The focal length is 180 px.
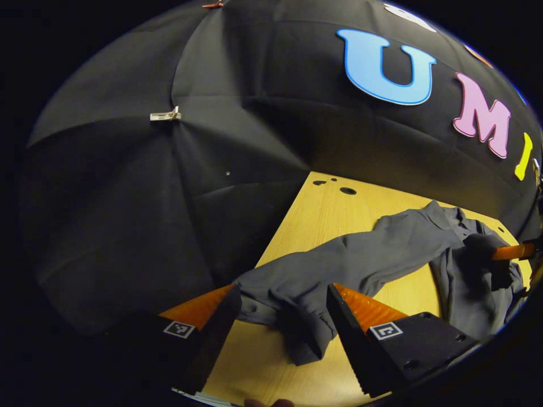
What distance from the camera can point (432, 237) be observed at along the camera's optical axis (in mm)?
280

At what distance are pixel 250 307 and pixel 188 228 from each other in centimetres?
40.3

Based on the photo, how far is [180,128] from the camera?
1.391ft

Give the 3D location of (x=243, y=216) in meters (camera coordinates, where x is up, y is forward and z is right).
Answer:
(-0.051, 0.611, -0.096)

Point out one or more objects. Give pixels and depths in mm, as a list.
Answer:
- table (319,215): 388 mm
- metal clip (166,116): 360 mm

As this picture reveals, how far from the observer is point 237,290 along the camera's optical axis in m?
0.13

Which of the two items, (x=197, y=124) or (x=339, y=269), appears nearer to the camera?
(x=339, y=269)

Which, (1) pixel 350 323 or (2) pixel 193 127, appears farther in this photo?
(2) pixel 193 127

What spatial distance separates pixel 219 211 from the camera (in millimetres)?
567

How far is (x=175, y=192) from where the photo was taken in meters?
0.46

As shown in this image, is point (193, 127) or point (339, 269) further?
point (193, 127)

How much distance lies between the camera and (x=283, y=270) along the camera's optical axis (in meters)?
0.22

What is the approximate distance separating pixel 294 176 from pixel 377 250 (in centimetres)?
43.5

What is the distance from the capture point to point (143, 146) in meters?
0.34

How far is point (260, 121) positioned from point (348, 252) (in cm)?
50.2

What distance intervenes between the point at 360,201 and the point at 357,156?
0.18m

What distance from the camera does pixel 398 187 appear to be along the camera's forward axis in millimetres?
536

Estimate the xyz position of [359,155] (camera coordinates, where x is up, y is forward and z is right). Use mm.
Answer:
(181, 524, 285)
